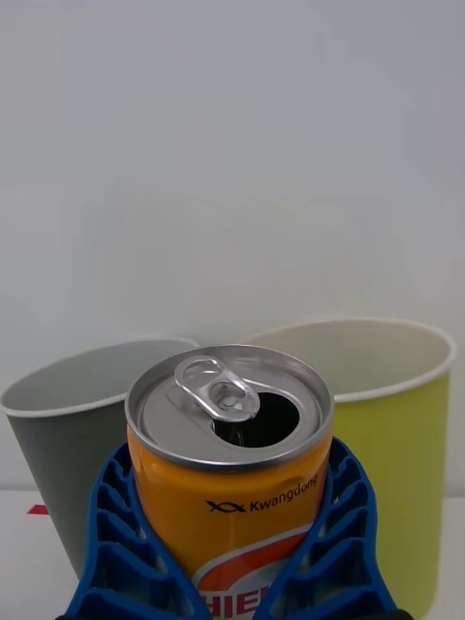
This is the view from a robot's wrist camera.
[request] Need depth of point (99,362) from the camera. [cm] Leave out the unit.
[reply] 47.1
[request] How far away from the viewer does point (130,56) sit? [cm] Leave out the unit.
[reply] 39.6
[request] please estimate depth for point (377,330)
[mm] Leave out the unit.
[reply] 402
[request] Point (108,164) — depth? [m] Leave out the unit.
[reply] 0.431
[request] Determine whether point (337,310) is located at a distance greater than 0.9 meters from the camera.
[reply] no
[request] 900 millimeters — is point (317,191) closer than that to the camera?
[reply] yes
